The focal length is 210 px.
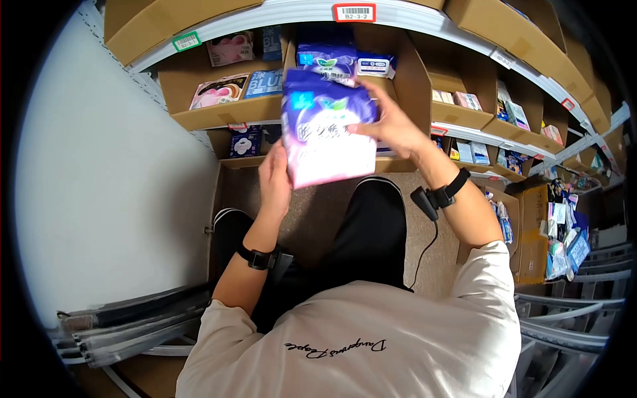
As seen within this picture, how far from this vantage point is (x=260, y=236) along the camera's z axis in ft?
1.148

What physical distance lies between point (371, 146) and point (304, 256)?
676mm

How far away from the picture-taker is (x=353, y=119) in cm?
32.2

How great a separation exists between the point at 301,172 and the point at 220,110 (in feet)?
1.197

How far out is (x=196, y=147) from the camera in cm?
71.6

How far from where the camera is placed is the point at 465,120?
0.510 metres

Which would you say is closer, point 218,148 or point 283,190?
point 283,190

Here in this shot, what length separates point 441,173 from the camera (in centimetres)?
30.1

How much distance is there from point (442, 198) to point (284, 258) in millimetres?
311

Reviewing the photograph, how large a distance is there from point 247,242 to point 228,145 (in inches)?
27.23

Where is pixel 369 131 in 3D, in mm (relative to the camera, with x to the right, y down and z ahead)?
(65, -105, 315)

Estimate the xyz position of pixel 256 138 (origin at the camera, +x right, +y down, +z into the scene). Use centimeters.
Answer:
(-32.9, -26.5, 86.3)

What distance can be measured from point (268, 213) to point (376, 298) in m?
0.246

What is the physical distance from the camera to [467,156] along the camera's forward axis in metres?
0.855

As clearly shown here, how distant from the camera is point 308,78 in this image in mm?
296

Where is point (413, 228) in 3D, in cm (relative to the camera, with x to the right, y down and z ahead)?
(43.3, 16.7, 97.9)

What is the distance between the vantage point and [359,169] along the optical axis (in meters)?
0.363

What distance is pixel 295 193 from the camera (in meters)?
1.017

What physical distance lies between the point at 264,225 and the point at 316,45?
1.492ft
